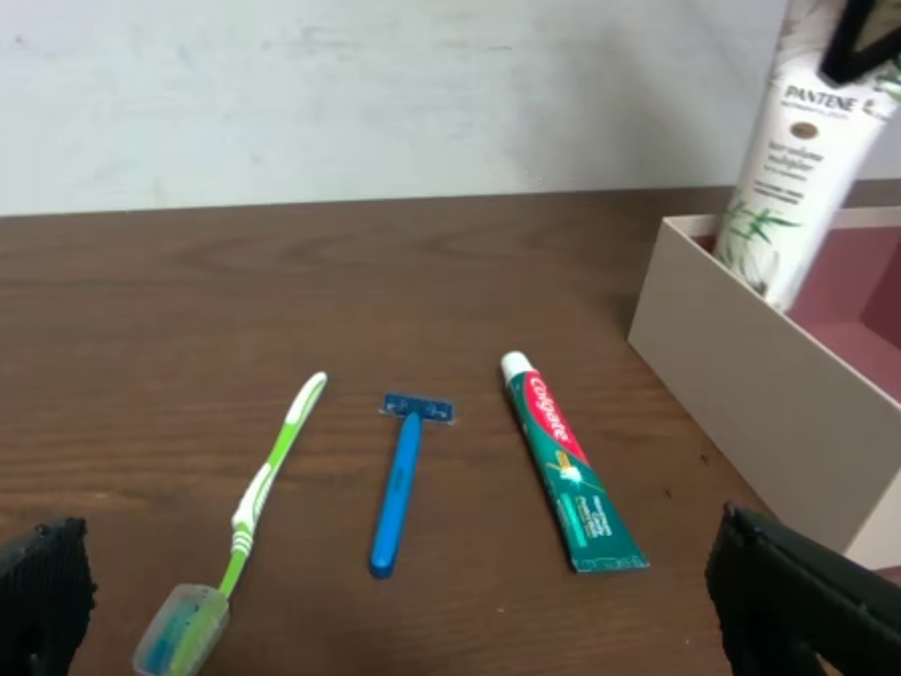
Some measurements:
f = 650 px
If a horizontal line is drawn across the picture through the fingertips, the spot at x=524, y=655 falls below it.
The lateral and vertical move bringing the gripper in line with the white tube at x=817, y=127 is 20.4 centimetres to the right and 1.8 centimetres up.
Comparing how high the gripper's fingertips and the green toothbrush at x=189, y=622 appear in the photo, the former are higher.
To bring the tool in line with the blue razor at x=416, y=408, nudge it right.
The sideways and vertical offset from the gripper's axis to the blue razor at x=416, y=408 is 1.5 centimetres to the right and 13.5 centimetres down.
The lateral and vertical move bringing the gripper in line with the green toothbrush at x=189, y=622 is 7.5 centimetres to the left and 14.1 centimetres down.
